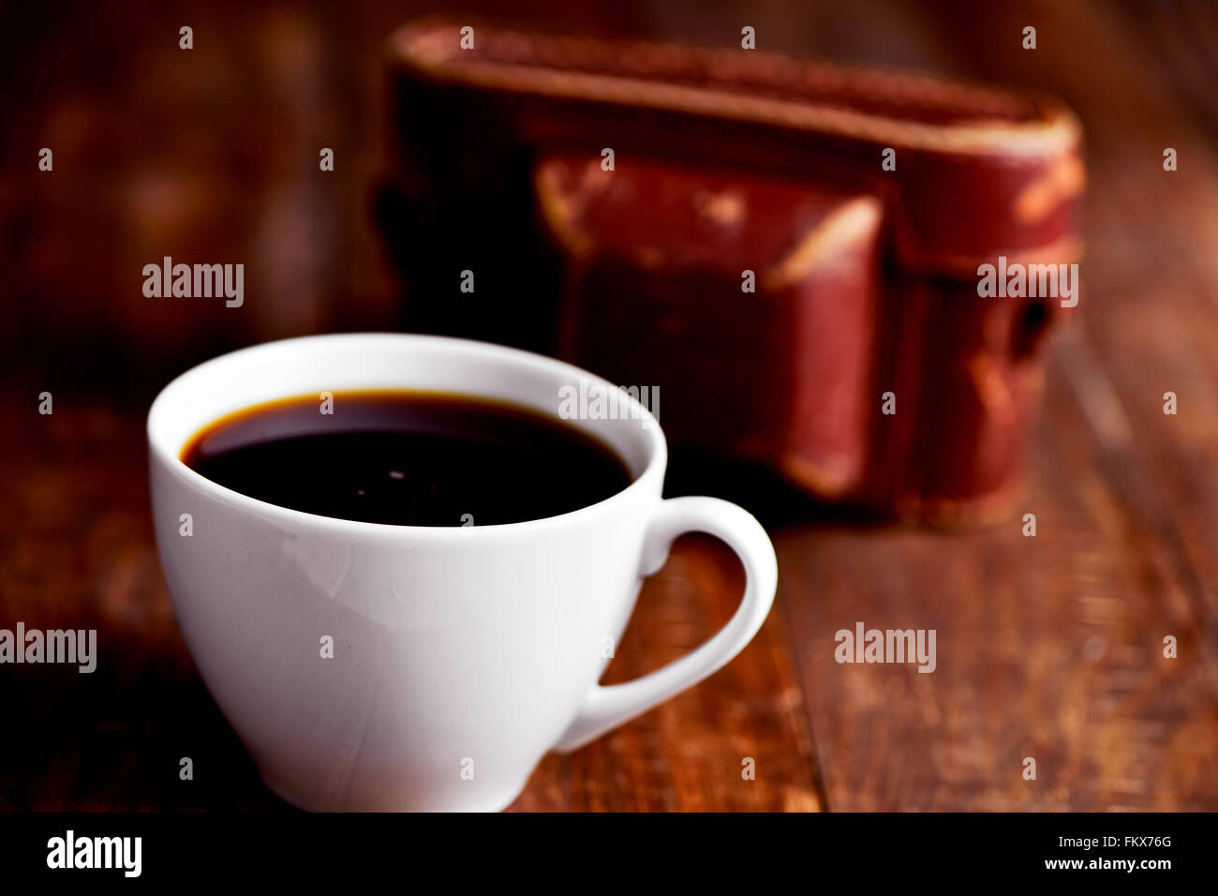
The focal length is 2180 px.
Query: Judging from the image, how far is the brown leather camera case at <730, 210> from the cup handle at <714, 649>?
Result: 15.1 cm
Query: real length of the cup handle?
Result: 5.0 cm
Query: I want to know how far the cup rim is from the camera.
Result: 33.3 cm
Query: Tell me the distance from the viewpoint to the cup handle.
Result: 36.6 cm
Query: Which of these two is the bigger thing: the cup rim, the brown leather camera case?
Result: The brown leather camera case
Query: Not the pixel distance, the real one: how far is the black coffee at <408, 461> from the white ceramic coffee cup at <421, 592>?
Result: 4.4 cm
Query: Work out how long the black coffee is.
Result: 7.7 cm
